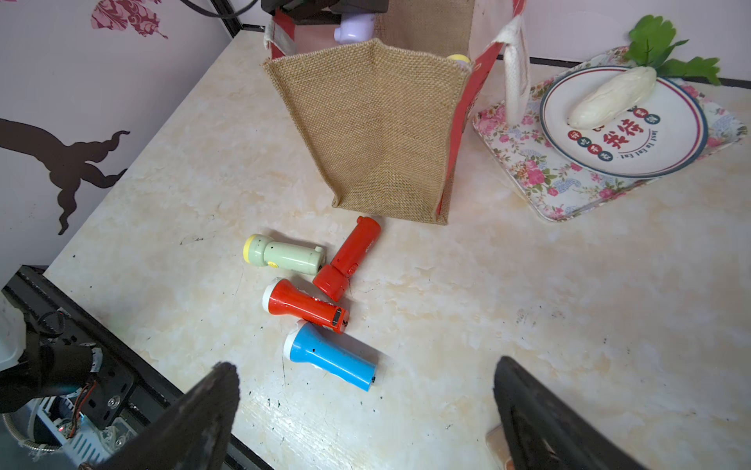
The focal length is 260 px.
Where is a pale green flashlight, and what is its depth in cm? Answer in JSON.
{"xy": [264, 252], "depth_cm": 39.7}
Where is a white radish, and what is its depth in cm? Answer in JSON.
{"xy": [627, 89], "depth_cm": 37.2}
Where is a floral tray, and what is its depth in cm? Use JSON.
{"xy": [564, 190], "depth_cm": 38.3}
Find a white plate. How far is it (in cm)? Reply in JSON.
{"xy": [653, 139], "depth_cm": 38.1}
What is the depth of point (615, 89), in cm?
37.3
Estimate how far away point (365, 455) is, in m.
0.308
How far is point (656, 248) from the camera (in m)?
0.338
